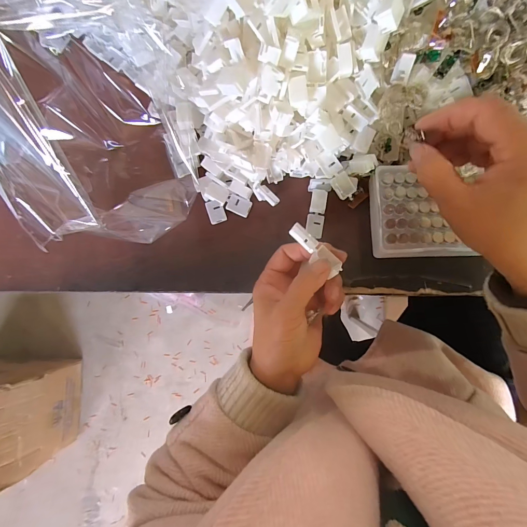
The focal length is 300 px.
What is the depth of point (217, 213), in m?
0.347
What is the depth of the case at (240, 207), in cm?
35.0
